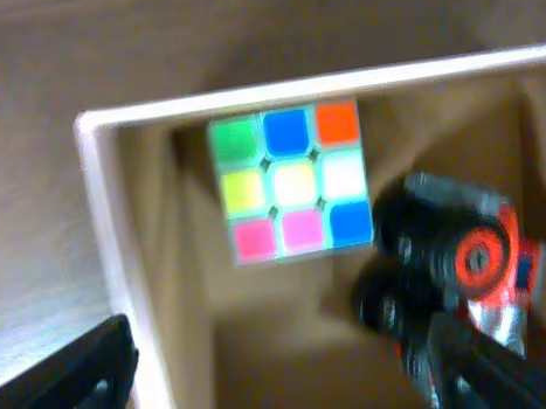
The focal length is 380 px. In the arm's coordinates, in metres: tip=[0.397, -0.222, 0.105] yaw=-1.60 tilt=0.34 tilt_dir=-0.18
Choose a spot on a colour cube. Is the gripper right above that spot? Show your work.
Colour cube: pixel (285, 151)
Where the gripper would land: (273, 237)
Offset right in the image ≈ 0.003 m
Offset up in the image ≈ 0.045 m
Image right, in the arm's axes = (cos(yaw), sin(yaw)) = (cos(-1.60), sin(-1.60)) = (-0.029, -1.000)
Image up, in the arm's axes = (-sin(yaw), cos(yaw)) = (1.000, -0.029)
Move = offset right × image right + offset up × image up = 0.003 × (-0.029, -1.000) + 0.045 × (1.000, -0.029) = (0.045, -0.004) m
New position = tip + move = (0.397, -0.222) + (0.045, -0.004) = (0.442, -0.226) m
Length of the move = √(0.045² + (-0.004)²) = 0.045 m
Lined up (within 0.02 m)? 0.045 ≥ 0.02, so no
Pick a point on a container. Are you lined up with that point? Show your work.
Container: pixel (526, 120)
Where the gripper would land: (273, 237)
Offset right in the image ≈ 0.135 m
Offset up in the image ≈ 0.064 m
Image right, in the arm's axes = (cos(yaw), sin(yaw)) = (cos(-1.60), sin(-1.60)) = (-0.029, -1.000)
Image up, in the arm's axes = (-sin(yaw), cos(yaw)) = (1.000, -0.029)
Move = offset right × image right + offset up × image up = 0.135 × (-0.029, -1.000) + 0.064 × (1.000, -0.029) = (0.060, -0.137) m
New position = tip + move = (0.397, -0.222) + (0.060, -0.137) = (0.457, -0.359) m
Length of the move = √(0.060² + (-0.137)²) = 0.150 m
Lined up (within 0.02 m)? 0.150 ≥ 0.02, so no
